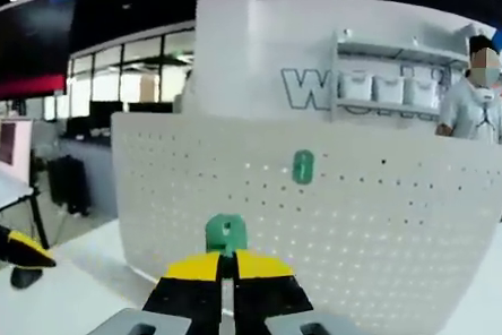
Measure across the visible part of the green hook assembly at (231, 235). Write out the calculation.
Physical size: about 2.4 cm
Edges: (206, 235), (247, 235)
Size in the image = 247 - 206 = 41 px
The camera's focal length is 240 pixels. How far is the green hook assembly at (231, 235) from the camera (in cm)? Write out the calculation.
Distance = focal length * physical size / size in the image = 240 * 2.4 / 41 = 14.0 cm
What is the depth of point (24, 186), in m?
0.575
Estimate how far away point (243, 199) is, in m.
0.338
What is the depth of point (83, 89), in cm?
469.9
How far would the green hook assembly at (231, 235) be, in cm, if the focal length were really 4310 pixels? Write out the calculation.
Distance = focal length * physical size / size in the image = 4310 * 2.4 / 41 = 252.3 cm
